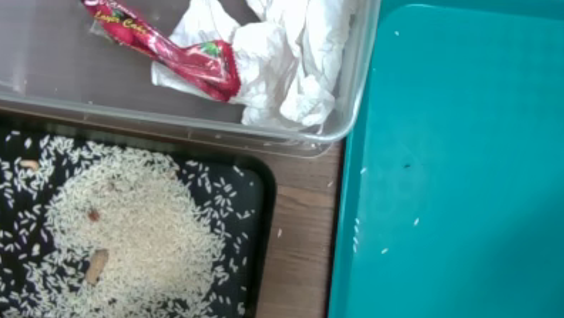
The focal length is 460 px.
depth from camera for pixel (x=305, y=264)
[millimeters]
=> 378
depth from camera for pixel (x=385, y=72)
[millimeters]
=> 387
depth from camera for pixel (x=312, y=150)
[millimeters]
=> 384
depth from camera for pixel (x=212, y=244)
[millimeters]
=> 375
